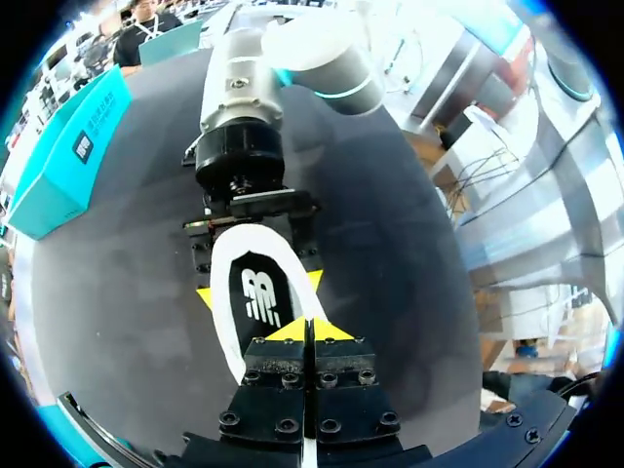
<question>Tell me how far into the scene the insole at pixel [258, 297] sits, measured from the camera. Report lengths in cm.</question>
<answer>18.5 cm</answer>
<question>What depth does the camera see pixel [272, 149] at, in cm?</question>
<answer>12.8 cm</answer>
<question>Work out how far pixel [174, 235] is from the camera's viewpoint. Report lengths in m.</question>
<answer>0.225 m</answer>
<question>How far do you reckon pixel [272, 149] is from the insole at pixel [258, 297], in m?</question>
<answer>0.131 m</answer>
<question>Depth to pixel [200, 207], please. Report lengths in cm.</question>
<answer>24.4 cm</answer>
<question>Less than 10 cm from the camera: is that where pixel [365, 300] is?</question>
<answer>Nope</answer>
